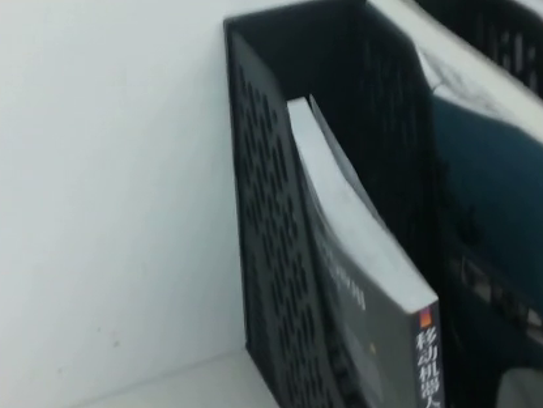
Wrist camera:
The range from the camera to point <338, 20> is 48 centimetres.
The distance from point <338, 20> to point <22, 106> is 19 centimetres.
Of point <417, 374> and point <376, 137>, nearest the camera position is point <417, 374>.
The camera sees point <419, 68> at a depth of 42 centimetres.
